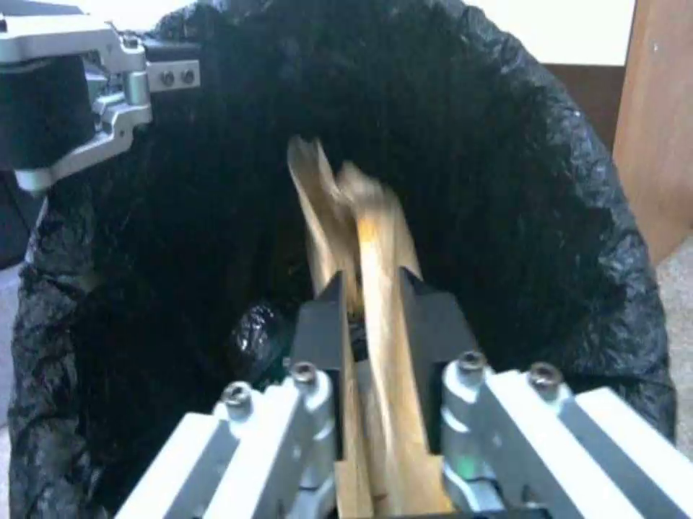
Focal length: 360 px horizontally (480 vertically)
Is the gap between the camera and the surface at column 111, row 94 smaller than 410 millimetres? Write 1 for yes and 0 for no.
=> 1
Is the gap between the camera and the surface at column 690, row 308 smaller than 1100 millimetres? Write 1 for yes and 0 for no.
=> 1
Is the gap between the camera and the surface at column 624, row 96 smaller than 560 millimetres? Write 1 for yes and 0 for no.
=> 1
Is the gap between the camera and the surface at column 21, row 229 smaller than 400 millimetres? Write 1 for yes and 0 for no.
=> 0
Is the gap between the camera and the surface at column 79, row 148 smaller than 300 millimetres? Write 1 for yes and 0 for no.
=> 1
Is the gap between the camera and the surface at column 67, row 37 smaller than 70 millimetres? Write 1 for yes and 0 for no.
=> 0
